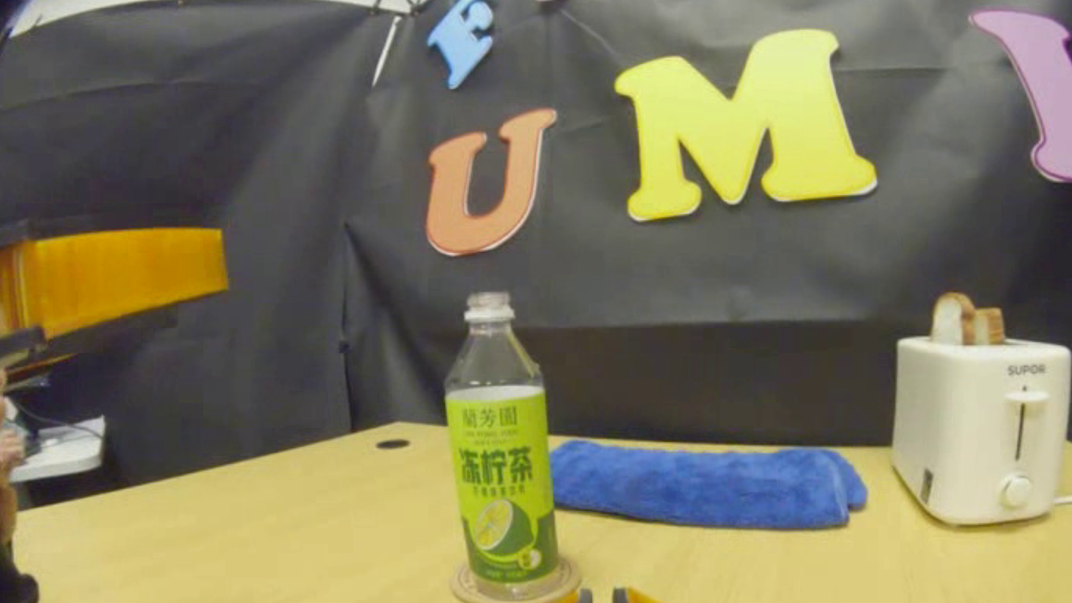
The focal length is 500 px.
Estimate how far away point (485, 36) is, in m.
0.860
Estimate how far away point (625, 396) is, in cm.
71.8
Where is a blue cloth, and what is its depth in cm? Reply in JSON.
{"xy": [794, 488], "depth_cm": 42.3}
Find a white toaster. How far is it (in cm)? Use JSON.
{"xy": [982, 394], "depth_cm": 29.7}
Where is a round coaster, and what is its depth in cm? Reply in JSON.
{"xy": [564, 578], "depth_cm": 31.9}
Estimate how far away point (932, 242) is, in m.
0.479
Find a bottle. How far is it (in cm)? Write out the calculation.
Location: (496, 391)
Endpoints: (453, 453), (548, 447)
Apparent size = sqrt((548 - 453)^2 + (453 - 447)^2) = 95 px
Real size: about 5.6 cm
Distance from the camera = focal length * real size / apparent size = 500 * 5.6 / 95 = 29.5 cm
